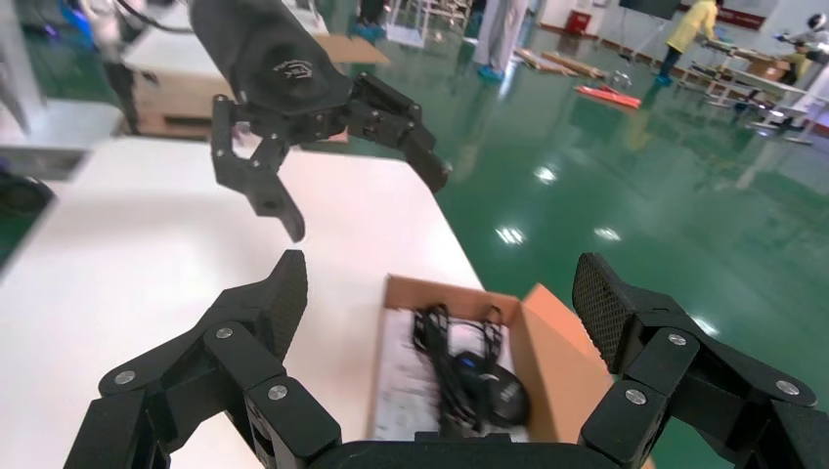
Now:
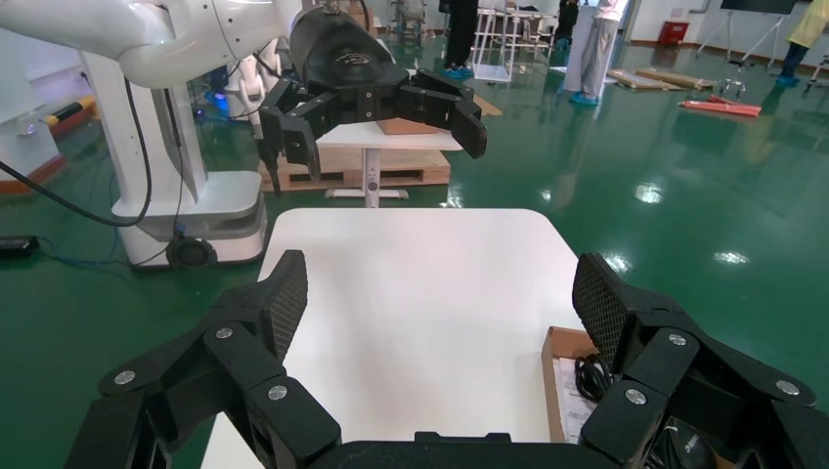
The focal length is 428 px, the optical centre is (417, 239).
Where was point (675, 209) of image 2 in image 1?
[564, 186]
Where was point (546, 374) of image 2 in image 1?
[377, 325]
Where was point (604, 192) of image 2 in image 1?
[500, 165]
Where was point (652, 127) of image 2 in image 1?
[550, 108]
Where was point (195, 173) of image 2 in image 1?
[23, 97]
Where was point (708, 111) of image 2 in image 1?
[598, 99]
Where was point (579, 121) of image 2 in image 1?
[485, 94]
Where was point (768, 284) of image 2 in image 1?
[630, 258]
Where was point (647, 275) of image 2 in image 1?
[530, 245]
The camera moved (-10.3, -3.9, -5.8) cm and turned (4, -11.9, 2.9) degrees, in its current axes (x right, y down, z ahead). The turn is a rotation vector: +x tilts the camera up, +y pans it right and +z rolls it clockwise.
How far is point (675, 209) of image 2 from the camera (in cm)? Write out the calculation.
In image 1: (564, 186)
Lens distortion: small
Without the rotation = (564, 186) rotated by (-4, 11.9, -2.9) degrees = (669, 202)
Shift in y = 202 - 209 = -7 px, too small to triangulate
Depth ≈ 269.0 cm
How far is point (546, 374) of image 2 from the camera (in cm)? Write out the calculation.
In image 1: (377, 325)
Lens distortion: small
Without the rotation = (377, 325) rotated by (-4, 11.9, -2.9) degrees = (472, 357)
Shift in x = 472 - 546 = -74 px
Pixels from centre = 472 - 417 = 55 px
Depth = (focal length · move right - pixels from centre · move ahead) / shift = (428 · (-10.3) - 55 · (-5.8)) / (-74) = (-4408.4 - (-319)) / (-74) = -4089.4 / (-74) = 55.3 cm
